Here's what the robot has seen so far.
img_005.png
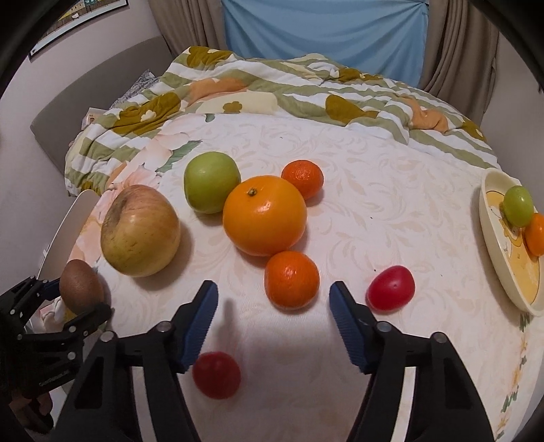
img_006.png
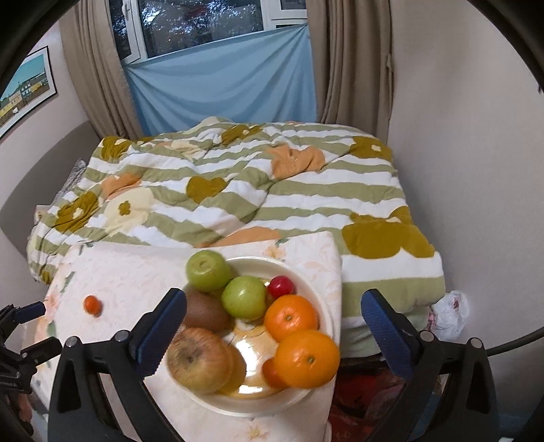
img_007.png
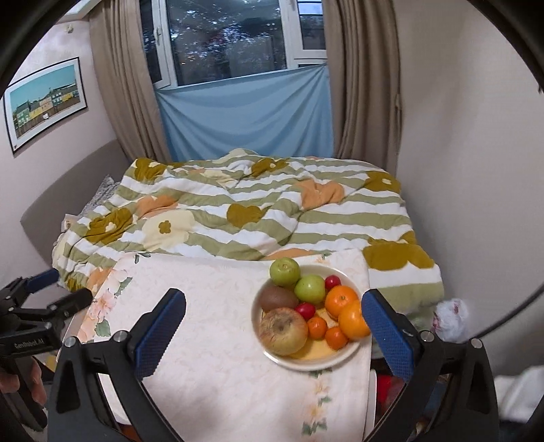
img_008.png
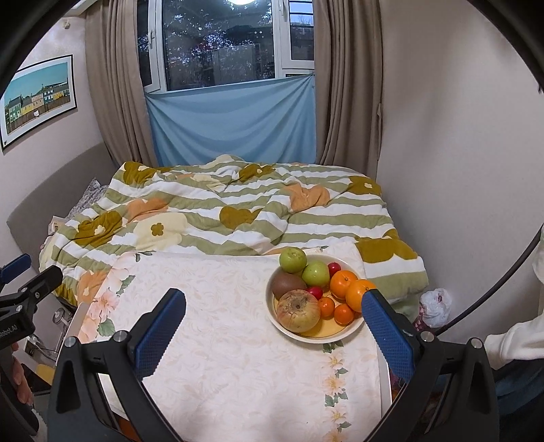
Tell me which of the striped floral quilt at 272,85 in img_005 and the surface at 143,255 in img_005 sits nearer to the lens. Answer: the surface at 143,255 in img_005
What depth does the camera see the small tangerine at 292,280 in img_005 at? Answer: 11.7 cm
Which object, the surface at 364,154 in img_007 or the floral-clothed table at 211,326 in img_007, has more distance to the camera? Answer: the surface at 364,154 in img_007
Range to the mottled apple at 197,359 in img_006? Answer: 16.0 cm
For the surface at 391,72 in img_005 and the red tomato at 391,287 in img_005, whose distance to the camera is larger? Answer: the surface at 391,72 in img_005
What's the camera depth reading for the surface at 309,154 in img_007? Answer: 148.4 cm
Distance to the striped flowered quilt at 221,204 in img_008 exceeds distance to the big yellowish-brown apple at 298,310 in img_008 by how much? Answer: 62.0 cm
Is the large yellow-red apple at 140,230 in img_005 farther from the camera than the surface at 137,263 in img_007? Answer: no
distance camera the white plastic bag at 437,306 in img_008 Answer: 56.9 cm
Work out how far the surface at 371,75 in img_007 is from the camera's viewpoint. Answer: 87.8 cm
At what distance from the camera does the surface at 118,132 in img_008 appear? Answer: 118.2 cm
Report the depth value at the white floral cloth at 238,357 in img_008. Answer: 30.8 cm
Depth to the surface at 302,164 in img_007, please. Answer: 118.8 cm
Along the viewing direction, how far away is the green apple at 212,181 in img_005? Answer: 15.0 cm
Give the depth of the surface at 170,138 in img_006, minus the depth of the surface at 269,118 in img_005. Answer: 83.1 cm
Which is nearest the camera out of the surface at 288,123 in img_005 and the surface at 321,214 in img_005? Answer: the surface at 321,214 in img_005
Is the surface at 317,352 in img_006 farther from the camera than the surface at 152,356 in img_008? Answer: yes
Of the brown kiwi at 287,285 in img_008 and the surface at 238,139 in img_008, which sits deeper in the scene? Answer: the surface at 238,139 in img_008
